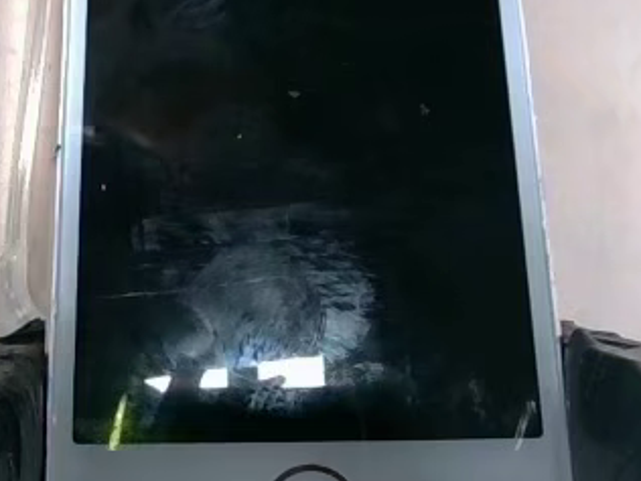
**Check whether the distance from the camera to the point at (29, 90) exceeds 21cm. Answer in JSON.**
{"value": false}

**please estimate depth for the point at (473, 287)
Give it in centimetres. Answer in JSON.**
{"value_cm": 8.9}

**Is the point at (461, 55) nearer than 20cm to the camera or not? Answer in JSON.**
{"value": true}

**Measure how far the point at (467, 94) and the point at (61, 427) are from each other. Give it in centimetres. Answer in JSON.**
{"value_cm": 5.8}

**How far does the camera sit from the point at (467, 94) (centimetres)? Answer in JSON.**
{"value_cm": 9.5}

**Report the depth value at the point at (61, 427). Give it in centimetres. Answer in JSON.**
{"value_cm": 7.8}

**What distance is there between the point at (29, 90) and the point at (461, 55) (centimetres)? Answer in JSON.**
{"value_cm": 5.7}

